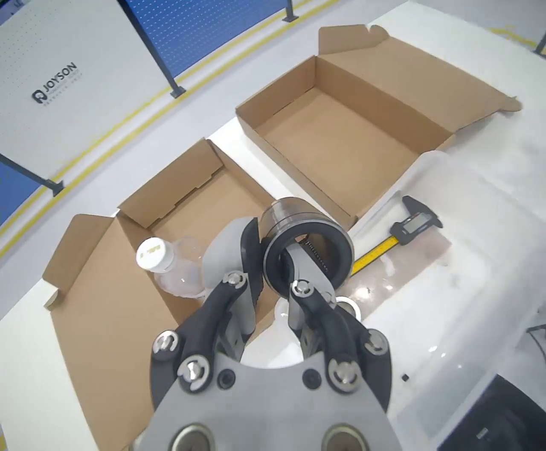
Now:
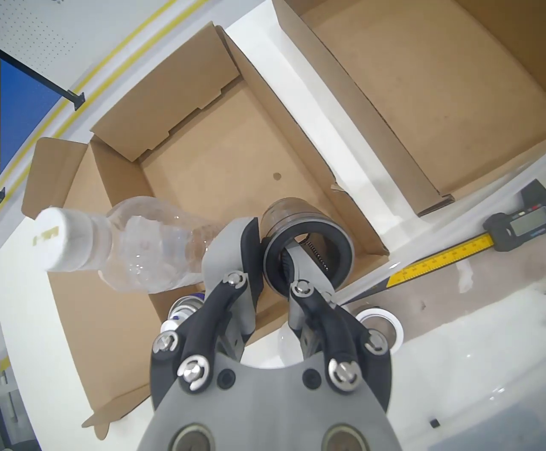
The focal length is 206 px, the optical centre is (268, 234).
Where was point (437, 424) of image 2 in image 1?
[407, 378]
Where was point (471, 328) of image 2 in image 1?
[405, 298]
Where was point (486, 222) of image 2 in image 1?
[390, 229]
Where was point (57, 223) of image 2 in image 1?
[159, 243]
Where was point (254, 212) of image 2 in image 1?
hidden
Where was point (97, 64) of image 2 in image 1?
[78, 156]
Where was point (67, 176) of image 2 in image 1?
[92, 243]
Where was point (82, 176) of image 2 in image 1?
[107, 241]
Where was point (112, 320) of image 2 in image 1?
[136, 354]
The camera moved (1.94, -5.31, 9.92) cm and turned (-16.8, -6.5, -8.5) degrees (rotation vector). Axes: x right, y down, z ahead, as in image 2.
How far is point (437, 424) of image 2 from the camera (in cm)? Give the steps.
Match in image 1: (407, 378)
Lens distortion: too large to triangulate
Depth by eye: about 18.4 cm
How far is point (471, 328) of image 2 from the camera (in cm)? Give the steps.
Match in image 1: (405, 298)
Lens distortion: too large to triangulate
Depth by eye: about 18.6 cm
